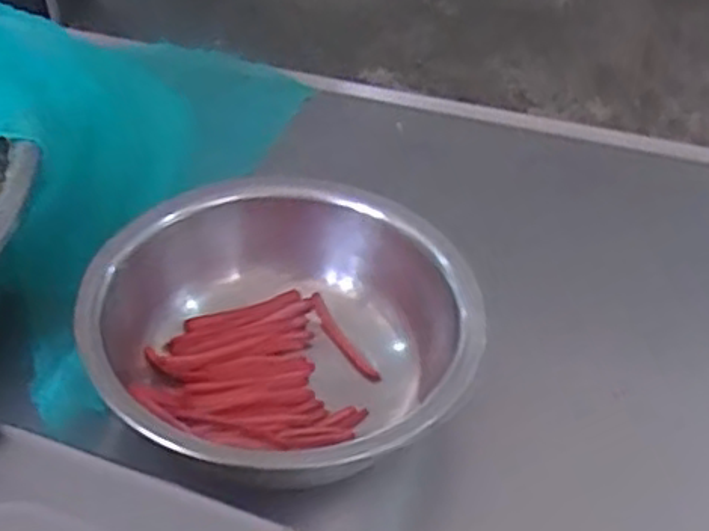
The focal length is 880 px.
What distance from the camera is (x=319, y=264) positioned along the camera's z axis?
2.865ft

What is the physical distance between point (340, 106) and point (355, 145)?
2.17 inches

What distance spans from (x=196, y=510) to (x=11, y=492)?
0.438 feet

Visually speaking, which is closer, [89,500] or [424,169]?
[89,500]

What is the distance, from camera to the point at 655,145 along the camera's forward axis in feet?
3.633

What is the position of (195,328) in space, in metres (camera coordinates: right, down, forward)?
(-0.154, 0.060, 0.835)

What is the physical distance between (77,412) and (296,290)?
0.248m

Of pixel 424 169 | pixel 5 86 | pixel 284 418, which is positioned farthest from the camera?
pixel 424 169

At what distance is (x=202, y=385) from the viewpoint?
79.2 cm

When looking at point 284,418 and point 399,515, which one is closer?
point 284,418

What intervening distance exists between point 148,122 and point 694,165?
658 millimetres

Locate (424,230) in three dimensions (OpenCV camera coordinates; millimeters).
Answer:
(63, -32, 808)

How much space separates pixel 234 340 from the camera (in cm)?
83.0

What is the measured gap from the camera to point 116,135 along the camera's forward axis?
105.9cm

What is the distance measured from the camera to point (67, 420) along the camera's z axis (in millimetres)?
763

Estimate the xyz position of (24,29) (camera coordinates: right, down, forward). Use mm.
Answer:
(-325, -233, 857)

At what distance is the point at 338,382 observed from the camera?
0.836m

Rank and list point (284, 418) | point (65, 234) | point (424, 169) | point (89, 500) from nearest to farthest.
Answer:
point (89, 500) < point (284, 418) < point (65, 234) < point (424, 169)

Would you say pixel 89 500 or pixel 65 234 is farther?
pixel 65 234

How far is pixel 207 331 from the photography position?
32.93 inches

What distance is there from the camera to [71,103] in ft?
3.087

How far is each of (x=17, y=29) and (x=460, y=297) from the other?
20.12 inches
